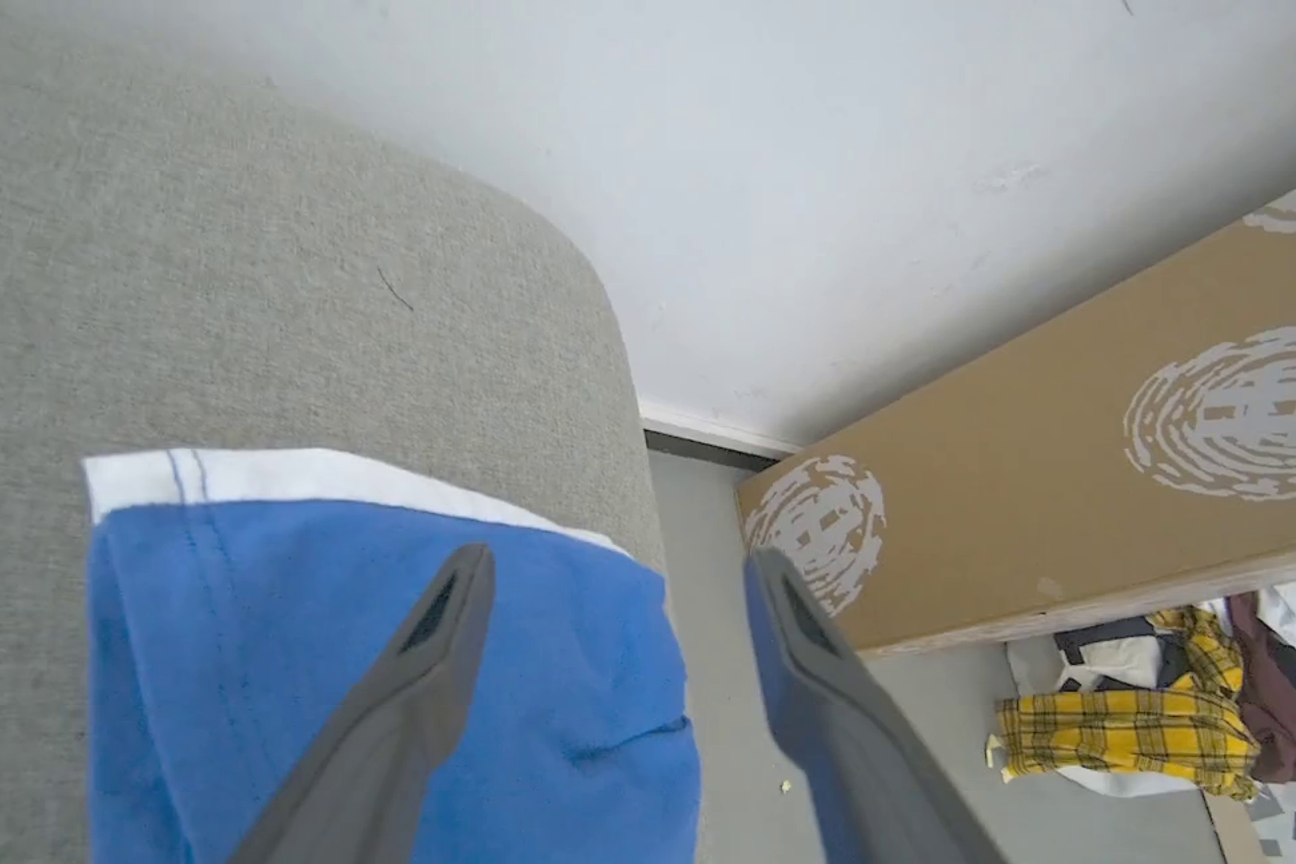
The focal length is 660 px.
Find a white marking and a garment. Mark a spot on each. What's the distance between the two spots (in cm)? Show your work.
White marking: at (1267, 422), depth ≈ 45.7 cm
Garment: at (1172, 732), depth ≈ 84.3 cm
Difference in the image plane ≈ 45.7 cm
Depth difference = 84.3 − 45.7 = 38.6 cm
Straight-line distance = √(difference in the image plane² + depth difference²) = √(45.7² + 38.6²) = 59.8 cm
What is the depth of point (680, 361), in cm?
67.2
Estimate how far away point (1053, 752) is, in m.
0.914
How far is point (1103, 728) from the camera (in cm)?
88.6
